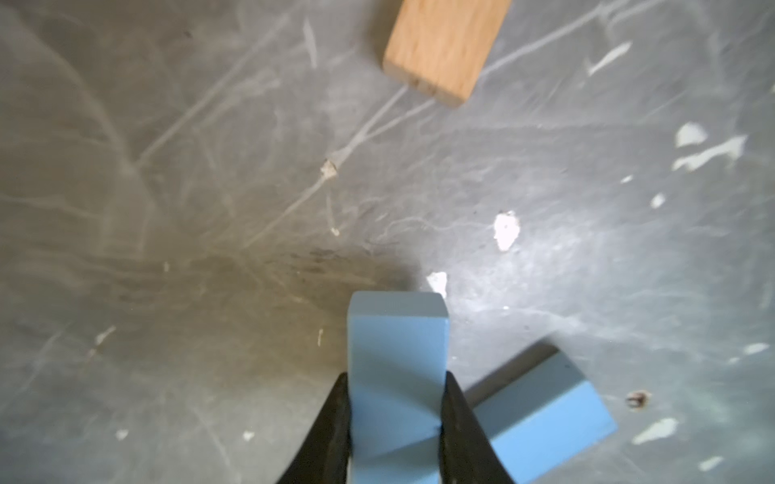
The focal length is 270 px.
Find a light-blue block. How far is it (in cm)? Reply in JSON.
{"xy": [396, 323], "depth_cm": 7.4}
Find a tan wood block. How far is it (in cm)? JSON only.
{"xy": [442, 37], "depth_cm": 6.8}
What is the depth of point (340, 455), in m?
0.075
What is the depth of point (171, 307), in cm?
9.6
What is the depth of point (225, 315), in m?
0.098
